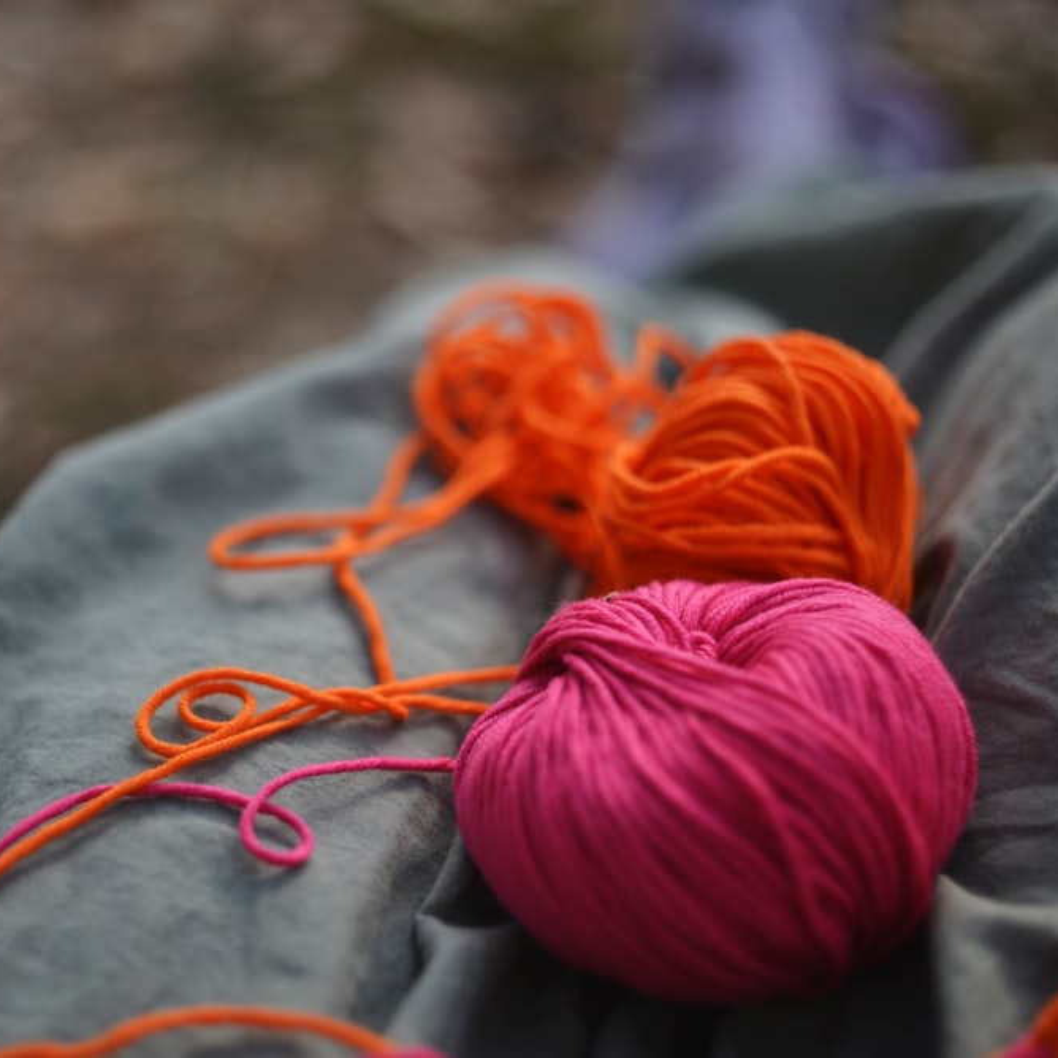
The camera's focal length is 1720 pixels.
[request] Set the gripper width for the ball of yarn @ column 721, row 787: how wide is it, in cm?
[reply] 8.5
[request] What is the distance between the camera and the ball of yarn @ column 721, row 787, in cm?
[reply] 27.7
